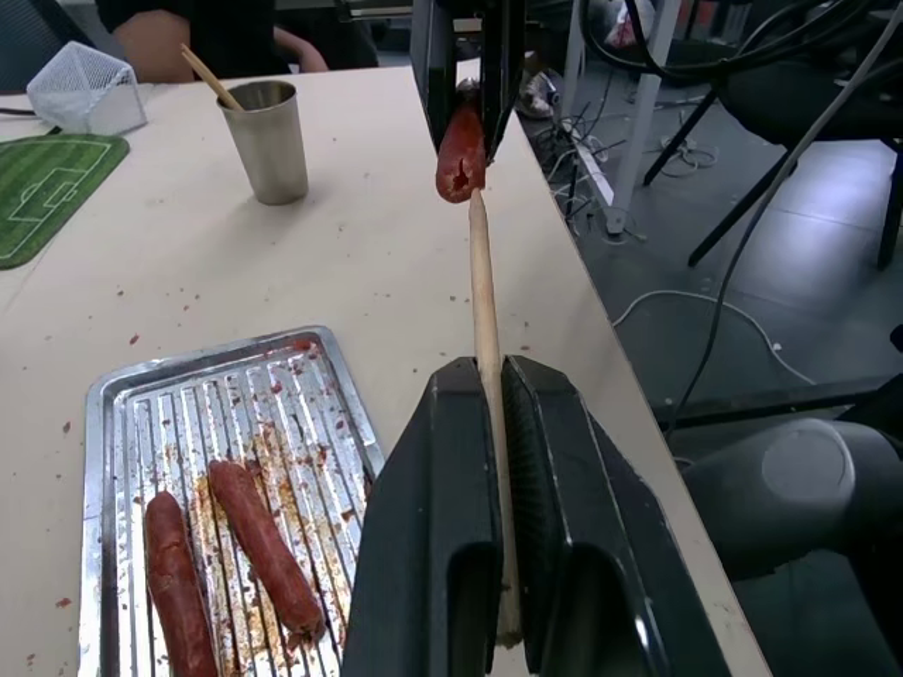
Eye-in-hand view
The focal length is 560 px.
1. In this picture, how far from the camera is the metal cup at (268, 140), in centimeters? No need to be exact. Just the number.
45
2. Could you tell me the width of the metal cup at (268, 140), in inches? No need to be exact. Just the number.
2
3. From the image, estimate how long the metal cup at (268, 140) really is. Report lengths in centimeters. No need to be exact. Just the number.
10
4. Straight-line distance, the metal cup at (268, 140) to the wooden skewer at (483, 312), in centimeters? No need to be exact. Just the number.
40
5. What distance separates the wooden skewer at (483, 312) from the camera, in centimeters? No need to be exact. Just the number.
11
